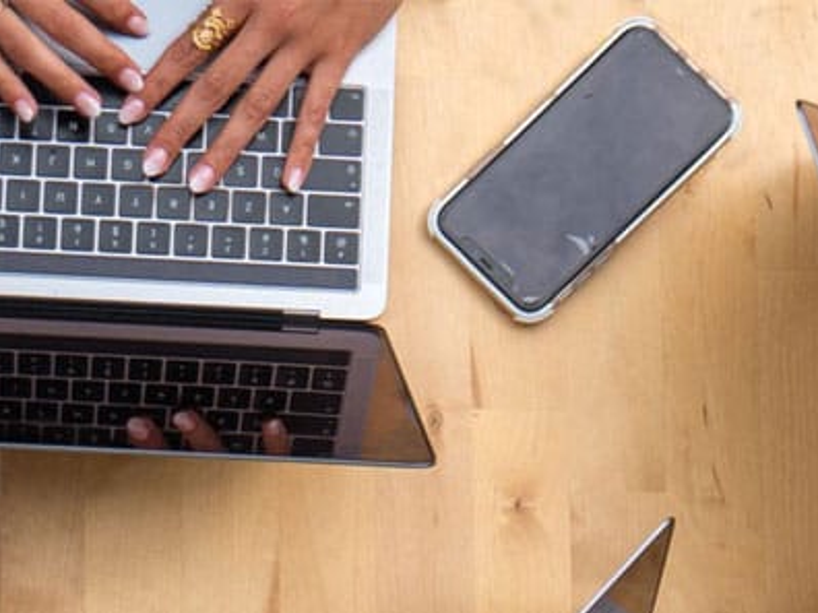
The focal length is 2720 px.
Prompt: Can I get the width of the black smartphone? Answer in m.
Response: 0.07 m

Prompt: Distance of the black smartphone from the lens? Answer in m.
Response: 1.35 m

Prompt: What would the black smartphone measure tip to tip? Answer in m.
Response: 0.15 m

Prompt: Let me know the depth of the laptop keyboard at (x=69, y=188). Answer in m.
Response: 1.31 m

